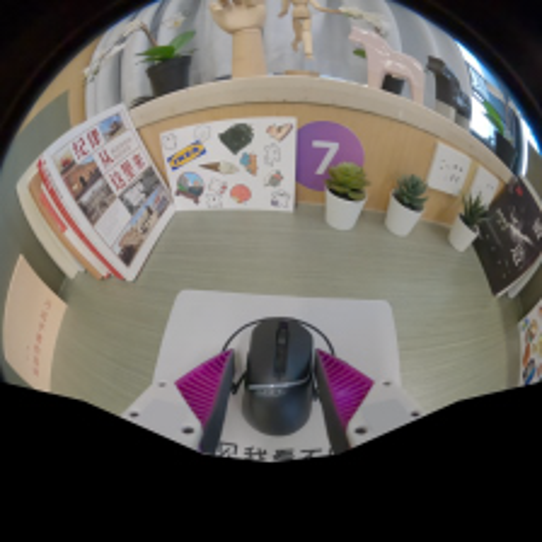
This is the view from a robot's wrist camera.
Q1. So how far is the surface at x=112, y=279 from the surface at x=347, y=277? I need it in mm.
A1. 338 millimetres.

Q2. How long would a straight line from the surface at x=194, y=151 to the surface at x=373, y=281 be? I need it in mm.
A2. 309 millimetres.

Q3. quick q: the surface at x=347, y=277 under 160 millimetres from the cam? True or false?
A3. False.

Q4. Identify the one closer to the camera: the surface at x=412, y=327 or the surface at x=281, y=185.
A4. The surface at x=412, y=327.

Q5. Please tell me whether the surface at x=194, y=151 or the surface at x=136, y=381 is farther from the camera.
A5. The surface at x=194, y=151.

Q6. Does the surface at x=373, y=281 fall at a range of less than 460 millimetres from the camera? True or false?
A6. True.

